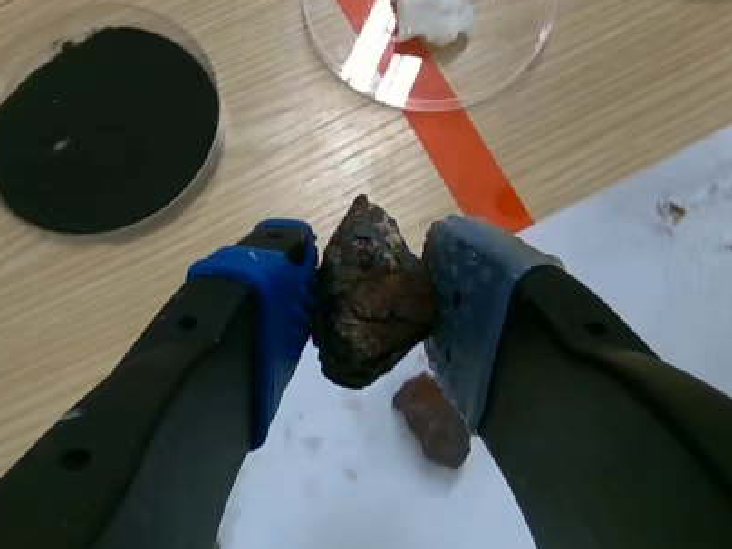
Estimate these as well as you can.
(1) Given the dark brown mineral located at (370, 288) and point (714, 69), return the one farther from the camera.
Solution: Point (714, 69)
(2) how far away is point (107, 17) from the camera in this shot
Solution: 257 millimetres
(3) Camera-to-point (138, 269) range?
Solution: 235 millimetres
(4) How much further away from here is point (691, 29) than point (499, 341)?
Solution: 145 millimetres
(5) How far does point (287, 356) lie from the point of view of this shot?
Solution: 136 millimetres
